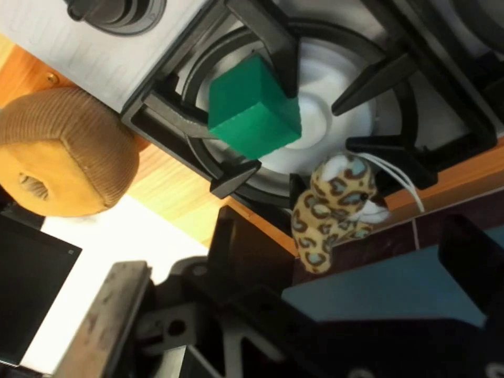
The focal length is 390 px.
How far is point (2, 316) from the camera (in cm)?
106.3
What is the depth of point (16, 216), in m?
1.210
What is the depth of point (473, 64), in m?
0.151
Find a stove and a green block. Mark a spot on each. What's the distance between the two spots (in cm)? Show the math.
Stove: at (418, 76), depth ≈ 16.2 cm
Green block: at (254, 116), depth ≈ 15.6 cm
Offset in the image plane ≈ 7.1 cm
Depth offset = 16.2 − 15.6 = 0.6 cm
Total distance = √(offset in the image plane² + depth offset²) = √(7.1² + 0.6²) = 7.1 cm
